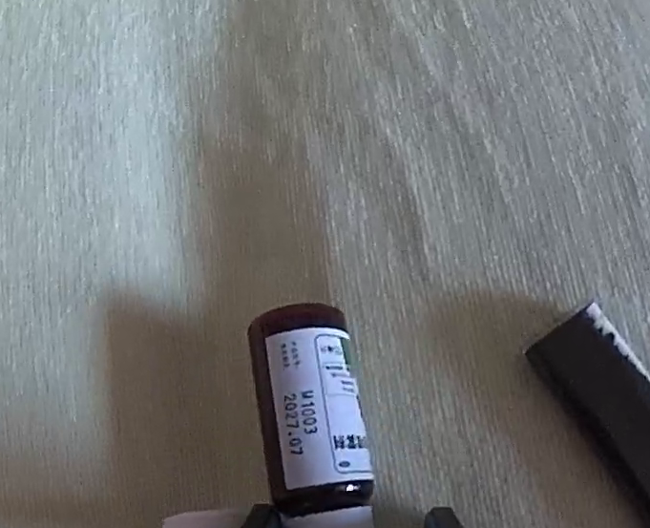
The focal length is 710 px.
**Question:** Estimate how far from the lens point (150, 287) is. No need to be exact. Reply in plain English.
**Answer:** 19 cm.

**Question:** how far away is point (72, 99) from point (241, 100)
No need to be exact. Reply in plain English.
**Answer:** ~5 cm

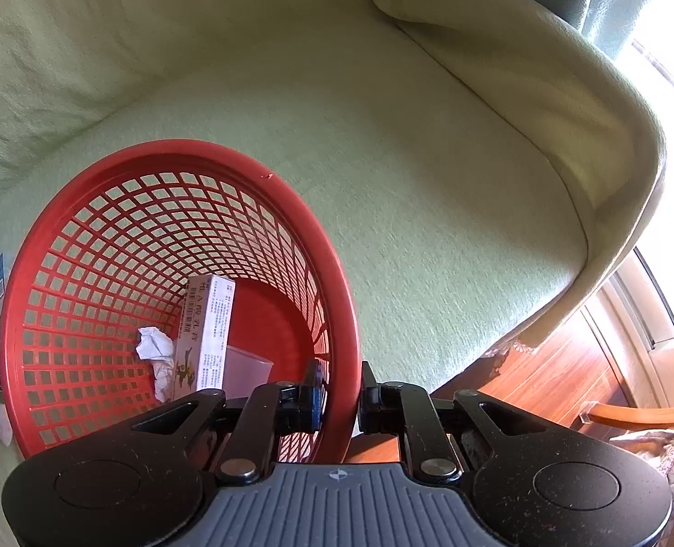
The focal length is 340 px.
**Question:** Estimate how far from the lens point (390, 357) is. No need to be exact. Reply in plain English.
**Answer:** 31 cm.

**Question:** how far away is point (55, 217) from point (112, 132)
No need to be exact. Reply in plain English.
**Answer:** ~40 cm

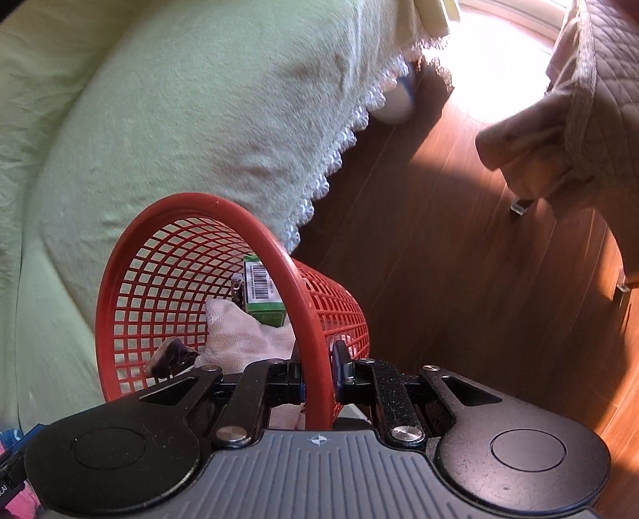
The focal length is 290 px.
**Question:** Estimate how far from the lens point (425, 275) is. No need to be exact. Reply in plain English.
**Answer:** 59 cm.

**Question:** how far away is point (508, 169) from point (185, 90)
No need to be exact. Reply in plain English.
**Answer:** ~44 cm

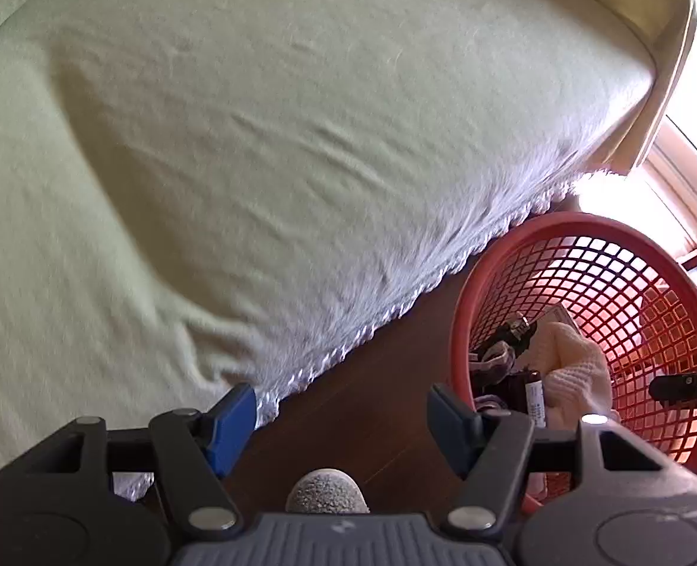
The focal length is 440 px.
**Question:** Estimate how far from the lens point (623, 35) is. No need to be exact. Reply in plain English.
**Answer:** 60 cm.

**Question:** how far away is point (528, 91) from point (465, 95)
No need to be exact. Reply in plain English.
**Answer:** ~10 cm

